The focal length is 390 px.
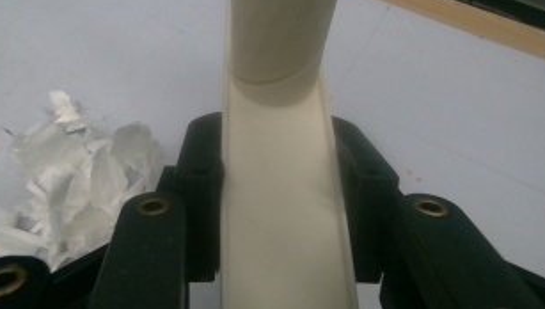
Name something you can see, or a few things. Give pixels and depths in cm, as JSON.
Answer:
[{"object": "hand brush", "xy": [284, 215], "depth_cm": 8.4}]

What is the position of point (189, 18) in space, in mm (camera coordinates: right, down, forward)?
(-65, -105, 290)

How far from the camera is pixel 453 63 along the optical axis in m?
0.307

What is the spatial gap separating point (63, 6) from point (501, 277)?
318 millimetres

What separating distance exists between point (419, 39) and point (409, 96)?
0.076 metres

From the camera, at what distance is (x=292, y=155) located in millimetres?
92

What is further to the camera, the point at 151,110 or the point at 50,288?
the point at 151,110

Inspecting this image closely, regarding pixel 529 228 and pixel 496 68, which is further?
pixel 496 68

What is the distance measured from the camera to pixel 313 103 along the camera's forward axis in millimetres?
101

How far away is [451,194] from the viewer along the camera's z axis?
0.734ft

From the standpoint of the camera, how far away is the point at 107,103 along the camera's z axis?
221 mm

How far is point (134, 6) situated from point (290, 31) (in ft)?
0.821

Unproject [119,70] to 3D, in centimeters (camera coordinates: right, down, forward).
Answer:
(-10.0, -5.5, 24.1)

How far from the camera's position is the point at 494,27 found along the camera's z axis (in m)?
0.388

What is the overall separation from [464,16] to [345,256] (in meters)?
0.394

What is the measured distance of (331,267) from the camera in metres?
0.079

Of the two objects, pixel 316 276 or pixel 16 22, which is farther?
pixel 16 22

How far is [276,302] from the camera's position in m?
0.075
